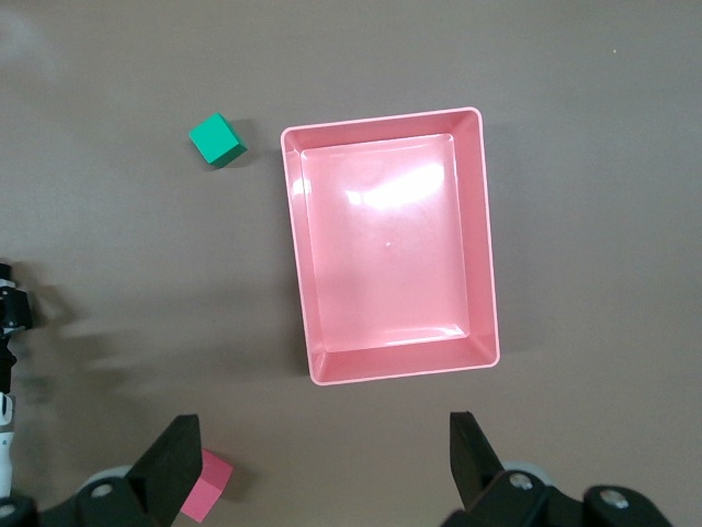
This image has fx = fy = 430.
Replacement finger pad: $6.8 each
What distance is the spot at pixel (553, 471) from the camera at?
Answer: about 64.9 cm
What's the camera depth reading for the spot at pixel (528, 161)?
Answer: about 59.2 cm
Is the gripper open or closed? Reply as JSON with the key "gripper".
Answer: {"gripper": "open"}
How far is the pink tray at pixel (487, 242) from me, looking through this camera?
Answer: about 53.0 cm
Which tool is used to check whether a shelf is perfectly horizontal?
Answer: A spirit level
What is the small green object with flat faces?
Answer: A cube-shaped block
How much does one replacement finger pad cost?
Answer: $6.8
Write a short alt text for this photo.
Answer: Robot workspace seen from above on a plain grey surface
